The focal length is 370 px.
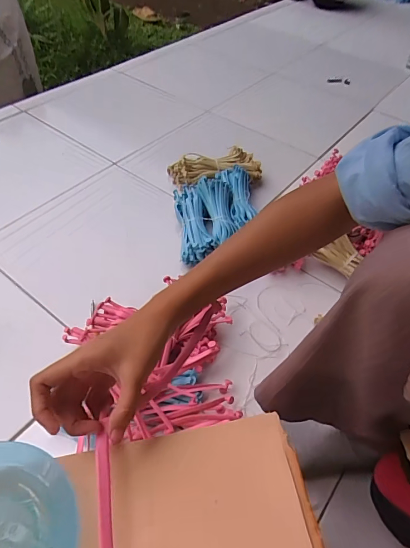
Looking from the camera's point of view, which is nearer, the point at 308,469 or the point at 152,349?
the point at 152,349

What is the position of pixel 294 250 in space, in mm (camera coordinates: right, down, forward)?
(86, -23, 356)

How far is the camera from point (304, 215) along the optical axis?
342 mm

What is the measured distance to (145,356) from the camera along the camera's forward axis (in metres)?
0.30

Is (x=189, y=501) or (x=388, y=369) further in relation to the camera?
(x=388, y=369)

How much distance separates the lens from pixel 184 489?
298 mm

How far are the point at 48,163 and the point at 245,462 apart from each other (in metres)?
0.95

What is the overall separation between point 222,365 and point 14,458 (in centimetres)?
37.5

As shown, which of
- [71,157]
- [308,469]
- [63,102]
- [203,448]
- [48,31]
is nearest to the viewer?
[203,448]

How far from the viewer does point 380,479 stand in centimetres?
46.8

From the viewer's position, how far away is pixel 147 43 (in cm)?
228.5

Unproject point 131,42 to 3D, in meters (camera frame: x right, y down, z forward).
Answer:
(-0.436, -1.365, 2.197)

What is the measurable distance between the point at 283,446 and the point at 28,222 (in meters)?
0.75

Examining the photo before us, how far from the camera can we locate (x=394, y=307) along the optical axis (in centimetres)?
28.1

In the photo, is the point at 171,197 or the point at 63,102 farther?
the point at 63,102

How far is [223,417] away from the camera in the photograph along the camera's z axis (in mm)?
559

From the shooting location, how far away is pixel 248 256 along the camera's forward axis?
34.1cm

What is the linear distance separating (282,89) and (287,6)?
3.072 ft

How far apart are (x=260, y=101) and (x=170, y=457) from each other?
45.23 inches

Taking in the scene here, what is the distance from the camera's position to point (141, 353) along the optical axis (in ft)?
0.98

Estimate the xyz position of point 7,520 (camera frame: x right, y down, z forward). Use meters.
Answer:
(-0.147, 0.184, 0.277)

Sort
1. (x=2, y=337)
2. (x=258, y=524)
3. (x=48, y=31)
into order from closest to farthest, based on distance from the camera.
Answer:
(x=258, y=524), (x=2, y=337), (x=48, y=31)

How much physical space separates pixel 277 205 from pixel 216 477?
0.786ft
